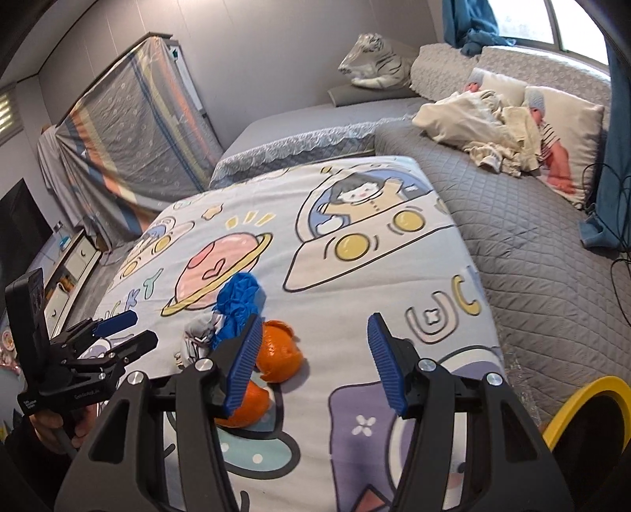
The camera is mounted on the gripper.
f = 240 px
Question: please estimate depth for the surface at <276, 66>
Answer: 160.2 cm

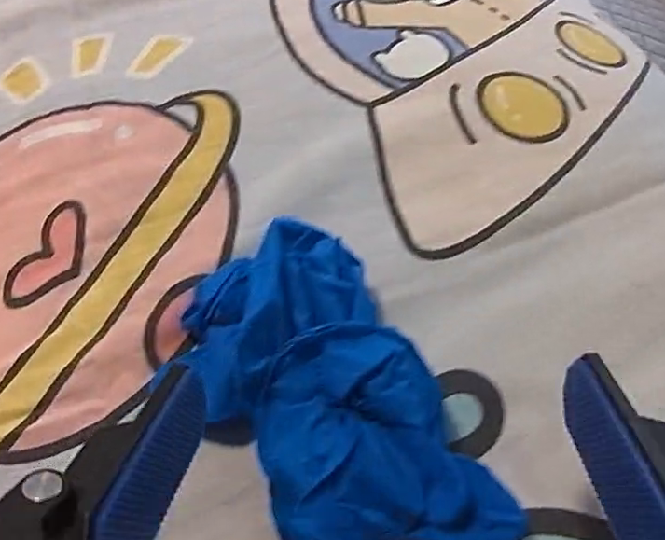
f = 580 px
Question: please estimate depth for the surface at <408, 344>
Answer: 15.9 cm

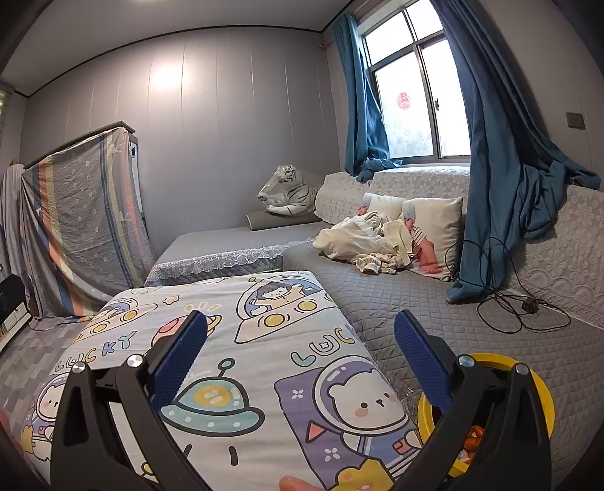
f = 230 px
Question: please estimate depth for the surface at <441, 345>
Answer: 7.8 cm

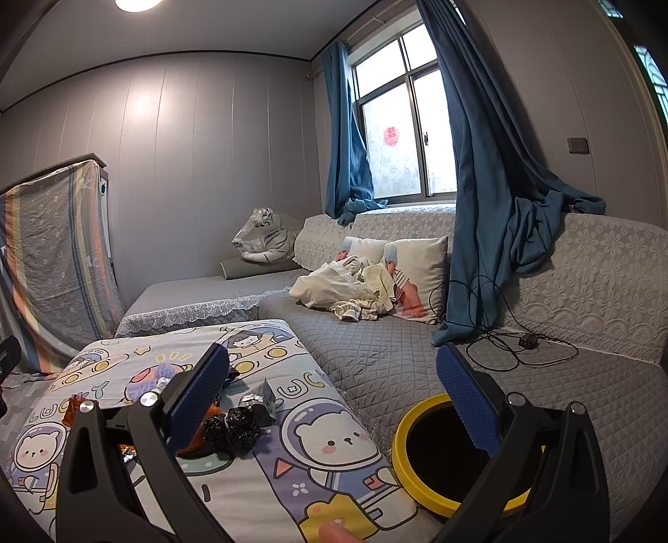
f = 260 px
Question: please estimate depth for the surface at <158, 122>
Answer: 176.5 cm

